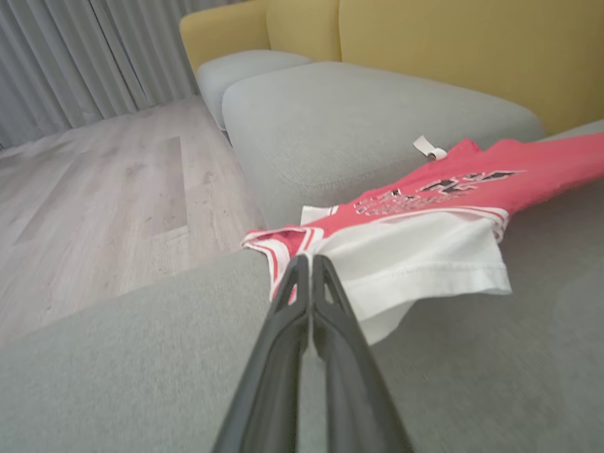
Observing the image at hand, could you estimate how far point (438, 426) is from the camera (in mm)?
154

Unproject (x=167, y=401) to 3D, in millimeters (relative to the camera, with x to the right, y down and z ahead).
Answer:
(-90, 116, 199)

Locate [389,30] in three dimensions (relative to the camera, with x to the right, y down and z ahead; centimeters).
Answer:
(30.1, -67.4, 106.3)

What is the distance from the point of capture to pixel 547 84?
62.6cm

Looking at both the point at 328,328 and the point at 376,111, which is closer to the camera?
the point at 328,328

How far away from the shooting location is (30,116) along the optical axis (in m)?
2.784

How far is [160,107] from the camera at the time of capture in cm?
299.9

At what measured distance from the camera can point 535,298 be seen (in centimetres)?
20.2

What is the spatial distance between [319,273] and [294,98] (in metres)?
0.842

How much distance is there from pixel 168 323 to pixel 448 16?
987 mm

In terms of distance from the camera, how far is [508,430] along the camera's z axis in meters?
0.146

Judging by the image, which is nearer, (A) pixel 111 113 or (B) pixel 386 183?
(B) pixel 386 183

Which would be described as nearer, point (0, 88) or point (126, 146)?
point (126, 146)

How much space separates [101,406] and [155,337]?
59 millimetres

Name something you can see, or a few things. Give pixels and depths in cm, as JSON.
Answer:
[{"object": "wooden floor", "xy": [63, 201], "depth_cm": 149.9}]

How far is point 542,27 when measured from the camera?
60.3 cm

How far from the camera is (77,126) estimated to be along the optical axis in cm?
295.2

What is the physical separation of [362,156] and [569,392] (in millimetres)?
432
